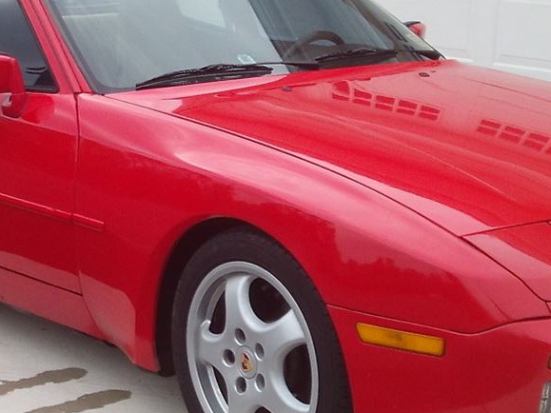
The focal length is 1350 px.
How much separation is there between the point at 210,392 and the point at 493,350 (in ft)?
3.17

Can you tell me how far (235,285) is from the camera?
11.3 feet

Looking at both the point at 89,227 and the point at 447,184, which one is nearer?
the point at 447,184

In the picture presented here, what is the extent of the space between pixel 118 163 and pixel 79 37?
0.56 m

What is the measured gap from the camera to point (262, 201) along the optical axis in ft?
10.8

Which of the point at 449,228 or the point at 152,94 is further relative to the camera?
the point at 152,94

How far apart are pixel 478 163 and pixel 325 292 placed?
554 mm

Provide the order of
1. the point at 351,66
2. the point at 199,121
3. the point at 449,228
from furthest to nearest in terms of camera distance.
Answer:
the point at 351,66 → the point at 199,121 → the point at 449,228

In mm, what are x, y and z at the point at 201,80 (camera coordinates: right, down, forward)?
(-221, -375, 4034)

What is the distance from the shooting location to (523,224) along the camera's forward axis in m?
3.08

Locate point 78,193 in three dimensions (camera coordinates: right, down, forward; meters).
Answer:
(-0.56, -0.04, 3.87)

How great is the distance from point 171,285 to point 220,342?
0.28 metres

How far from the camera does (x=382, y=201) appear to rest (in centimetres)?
313

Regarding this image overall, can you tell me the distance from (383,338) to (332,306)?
0.15 m

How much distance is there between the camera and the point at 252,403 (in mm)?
3447

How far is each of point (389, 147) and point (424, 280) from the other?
558 millimetres

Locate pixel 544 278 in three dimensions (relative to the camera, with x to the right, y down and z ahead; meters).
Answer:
(0.59, 0.16, 2.94)

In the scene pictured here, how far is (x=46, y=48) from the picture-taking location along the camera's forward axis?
4.11 m

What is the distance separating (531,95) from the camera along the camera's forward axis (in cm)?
420

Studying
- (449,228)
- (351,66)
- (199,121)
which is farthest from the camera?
(351,66)

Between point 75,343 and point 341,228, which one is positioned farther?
point 75,343

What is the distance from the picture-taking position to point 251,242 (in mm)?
3347

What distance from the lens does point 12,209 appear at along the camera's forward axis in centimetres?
412
